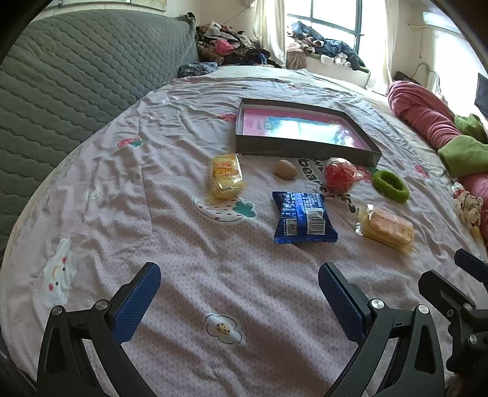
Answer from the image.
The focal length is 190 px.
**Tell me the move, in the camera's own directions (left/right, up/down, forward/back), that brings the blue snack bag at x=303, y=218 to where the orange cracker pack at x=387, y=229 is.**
right: 0.110 meters; down: 0.014 meters; back: 0.020 meters

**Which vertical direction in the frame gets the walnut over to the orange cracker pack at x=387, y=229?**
down

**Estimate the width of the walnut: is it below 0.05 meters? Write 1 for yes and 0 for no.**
1

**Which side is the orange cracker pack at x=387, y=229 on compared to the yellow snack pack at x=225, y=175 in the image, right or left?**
right

